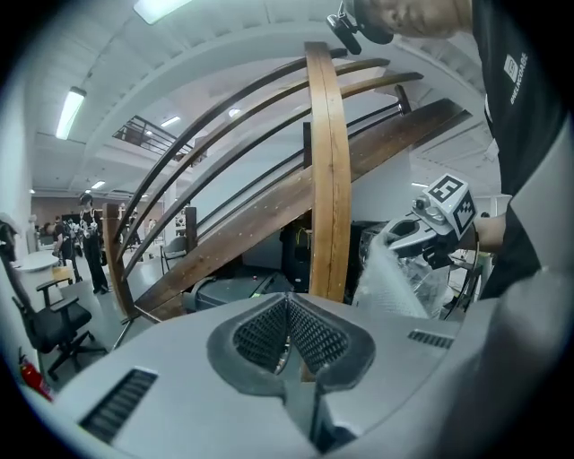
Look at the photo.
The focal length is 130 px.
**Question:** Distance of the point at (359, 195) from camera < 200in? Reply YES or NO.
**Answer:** YES

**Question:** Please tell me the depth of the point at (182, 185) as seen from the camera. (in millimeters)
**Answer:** 3616mm

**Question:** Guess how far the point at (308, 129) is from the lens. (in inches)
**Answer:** 73.1in

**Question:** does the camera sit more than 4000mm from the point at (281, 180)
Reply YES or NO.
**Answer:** NO

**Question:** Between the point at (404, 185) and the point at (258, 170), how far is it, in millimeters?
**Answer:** 2590mm

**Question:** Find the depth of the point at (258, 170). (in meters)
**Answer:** 2.103m

